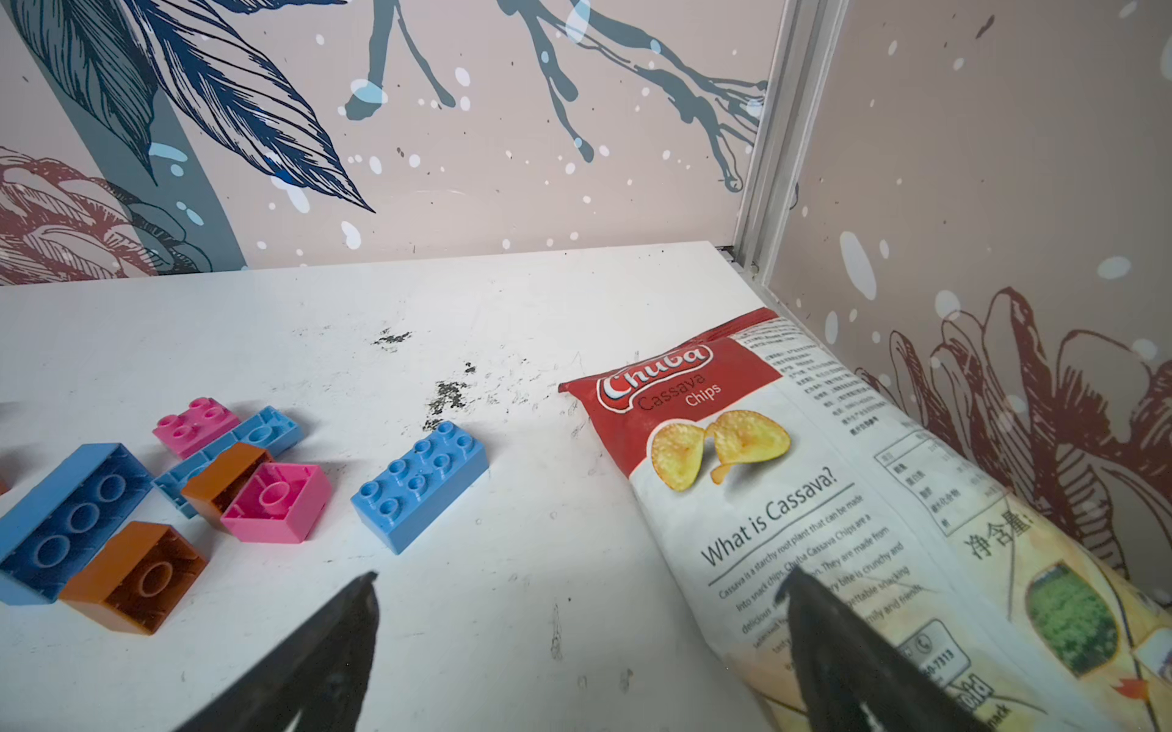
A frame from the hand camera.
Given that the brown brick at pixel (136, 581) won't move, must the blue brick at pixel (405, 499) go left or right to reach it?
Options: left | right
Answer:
left
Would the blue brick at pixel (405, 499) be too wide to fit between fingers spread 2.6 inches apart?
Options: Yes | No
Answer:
No
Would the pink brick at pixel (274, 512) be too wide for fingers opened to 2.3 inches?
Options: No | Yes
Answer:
No
